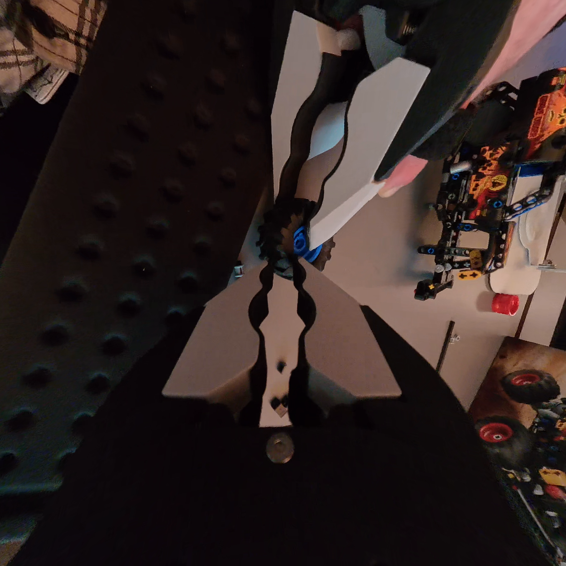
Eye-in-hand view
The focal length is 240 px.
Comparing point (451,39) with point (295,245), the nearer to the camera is point (451,39).
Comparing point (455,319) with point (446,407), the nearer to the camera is point (446,407).
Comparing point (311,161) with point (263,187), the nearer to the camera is point (263,187).
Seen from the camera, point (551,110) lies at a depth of 160 mm.
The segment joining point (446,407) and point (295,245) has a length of 113 mm.
